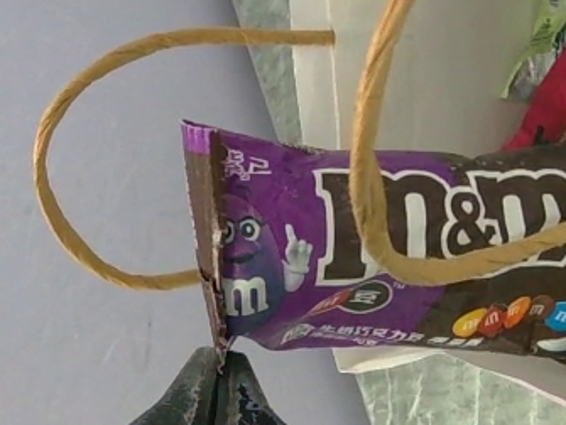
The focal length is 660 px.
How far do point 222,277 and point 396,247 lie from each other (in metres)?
0.039

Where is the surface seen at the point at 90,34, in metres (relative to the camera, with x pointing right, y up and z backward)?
(-0.138, 0.126, -0.479)

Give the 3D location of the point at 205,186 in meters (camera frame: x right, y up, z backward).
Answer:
(-0.015, 0.005, -0.126)

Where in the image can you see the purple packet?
(423, 250)

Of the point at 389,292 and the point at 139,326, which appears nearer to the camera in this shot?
the point at 389,292

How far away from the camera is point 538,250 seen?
15.0cm

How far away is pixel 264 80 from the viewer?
0.523 metres

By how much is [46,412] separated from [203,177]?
30.5 centimetres

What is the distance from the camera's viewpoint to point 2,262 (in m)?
0.388

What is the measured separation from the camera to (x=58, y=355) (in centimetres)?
39.0

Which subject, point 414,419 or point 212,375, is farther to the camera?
point 414,419

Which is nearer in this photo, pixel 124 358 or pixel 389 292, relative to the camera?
pixel 389 292

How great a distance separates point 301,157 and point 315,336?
3.9 centimetres

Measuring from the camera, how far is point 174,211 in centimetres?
47.5

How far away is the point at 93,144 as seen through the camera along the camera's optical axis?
0.452 m

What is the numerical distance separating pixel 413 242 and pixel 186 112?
15.28 inches

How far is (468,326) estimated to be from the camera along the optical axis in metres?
0.155

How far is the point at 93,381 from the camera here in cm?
39.8
